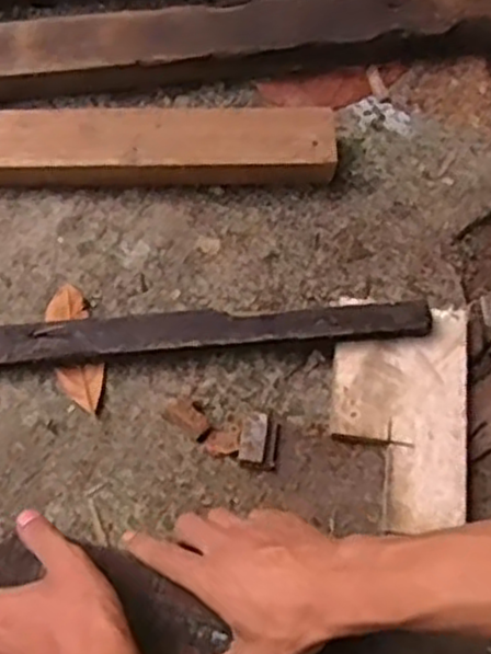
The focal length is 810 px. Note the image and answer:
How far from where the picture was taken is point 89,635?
47.0 centimetres

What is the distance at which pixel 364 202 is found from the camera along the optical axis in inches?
27.84

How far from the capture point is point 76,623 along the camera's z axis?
0.477 m

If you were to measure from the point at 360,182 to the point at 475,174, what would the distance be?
0.339ft

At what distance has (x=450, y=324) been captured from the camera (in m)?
0.652

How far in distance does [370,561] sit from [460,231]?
1.137 feet

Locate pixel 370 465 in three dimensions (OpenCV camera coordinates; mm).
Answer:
(95, 104, 631)

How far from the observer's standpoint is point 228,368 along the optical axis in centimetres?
64.9

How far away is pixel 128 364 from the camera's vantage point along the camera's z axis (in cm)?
64.3

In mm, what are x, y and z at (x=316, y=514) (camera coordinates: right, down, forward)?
(52, 139, 620)

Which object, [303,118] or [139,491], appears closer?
[139,491]

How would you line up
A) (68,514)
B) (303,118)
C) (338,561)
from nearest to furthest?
(338,561) < (68,514) < (303,118)

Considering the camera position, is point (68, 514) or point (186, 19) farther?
point (186, 19)

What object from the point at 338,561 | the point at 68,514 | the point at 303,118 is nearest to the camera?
the point at 338,561

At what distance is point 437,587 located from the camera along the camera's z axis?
0.430 metres

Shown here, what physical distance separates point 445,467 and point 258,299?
194mm

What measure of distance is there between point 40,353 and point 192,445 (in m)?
0.137

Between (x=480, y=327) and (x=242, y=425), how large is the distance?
0.213 meters

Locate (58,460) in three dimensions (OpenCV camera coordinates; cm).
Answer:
(-14.4, 10.2, 62.1)

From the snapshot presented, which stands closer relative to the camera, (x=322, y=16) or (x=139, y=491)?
(x=139, y=491)

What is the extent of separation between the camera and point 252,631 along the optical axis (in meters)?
0.497

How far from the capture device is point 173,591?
1.812ft

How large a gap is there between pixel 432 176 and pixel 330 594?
1.282 feet
